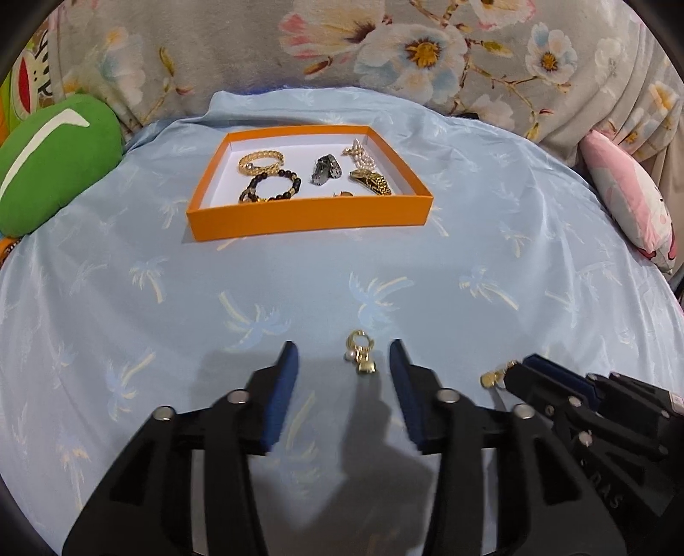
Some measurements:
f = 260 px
Operator: Which is at less depth: pixel (511, 273) or pixel (509, 121)? Format: JSON
Robot: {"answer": "pixel (511, 273)"}
Operator: the camera and pixel (449, 209) less than 10 centimeters apart? Format: JSON
Robot: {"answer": false}
Operator: Please report the distance between the lens and pixel (511, 121). Report lengths in centimeters. Format: JSON
Robot: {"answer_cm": 44.3}
Operator: Compare pixel (287, 465) with pixel (467, 470): which one is closer to the camera? Format: JSON
Robot: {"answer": "pixel (467, 470)"}
Operator: Length of the straight line joining pixel (449, 209) and pixel (511, 121)? Report lengths in centimeters. Format: JSON
Robot: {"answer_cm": 45.3}
Operator: How distant is pixel (125, 227) from pixel (467, 470)? Report lengths in centimeters. Format: JSON
Robot: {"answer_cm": 31.9}
Operator: How far does pixel (125, 227) lie from the point of view of this shot? Report lengths in centimeters. Format: JSON
Robot: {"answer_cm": 20.4}
